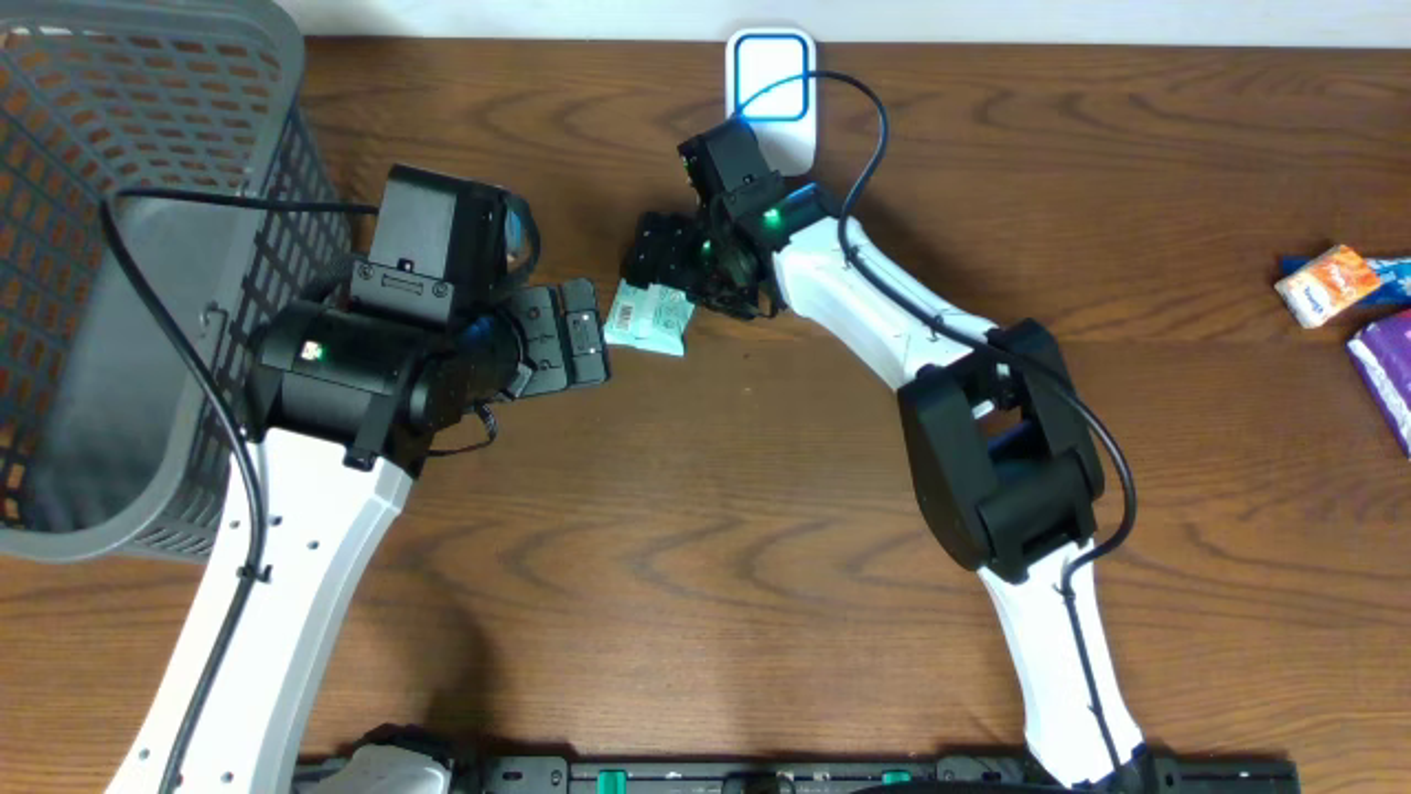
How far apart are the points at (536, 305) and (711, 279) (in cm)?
27.2
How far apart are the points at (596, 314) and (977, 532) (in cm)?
25.8
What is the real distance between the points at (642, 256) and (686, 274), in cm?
4.2
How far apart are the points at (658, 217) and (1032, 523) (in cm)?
44.9
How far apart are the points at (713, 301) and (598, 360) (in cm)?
28.2
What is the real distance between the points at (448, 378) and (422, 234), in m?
0.072
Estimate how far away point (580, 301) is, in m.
0.623
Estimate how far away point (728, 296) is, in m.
0.891
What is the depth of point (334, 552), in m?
0.417
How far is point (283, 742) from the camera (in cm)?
41.3
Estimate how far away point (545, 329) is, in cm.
60.2
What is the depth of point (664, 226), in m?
0.866
